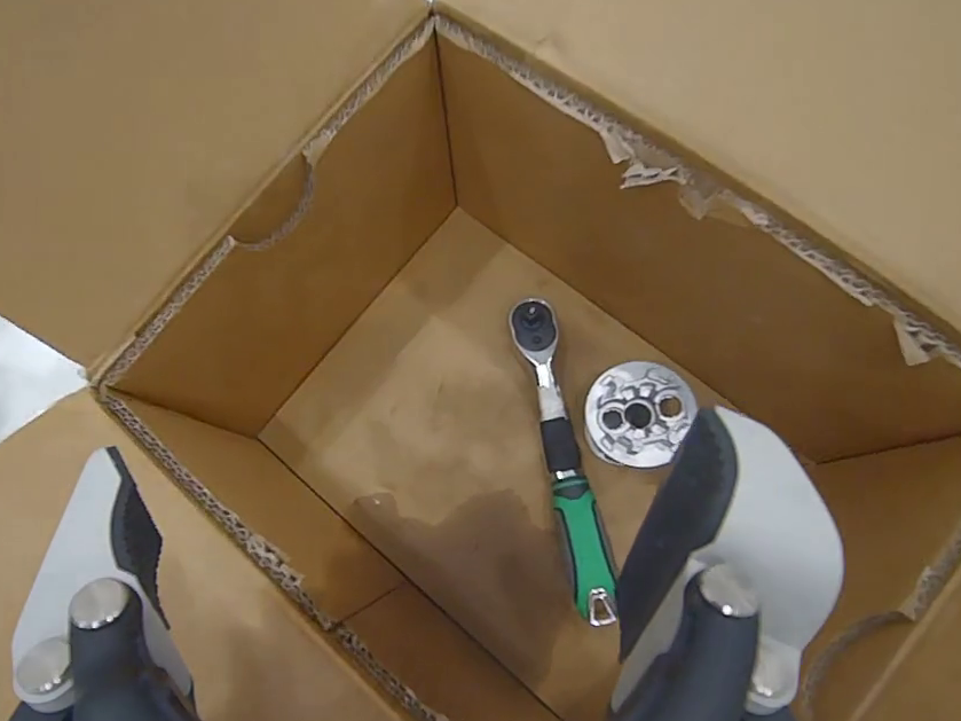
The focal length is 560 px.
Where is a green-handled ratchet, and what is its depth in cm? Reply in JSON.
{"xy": [564, 462], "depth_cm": 33.8}
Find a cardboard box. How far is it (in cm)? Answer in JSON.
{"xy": [741, 70], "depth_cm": 20.9}
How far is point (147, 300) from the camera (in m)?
0.240
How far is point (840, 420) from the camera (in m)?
0.280
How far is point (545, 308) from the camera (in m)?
0.349
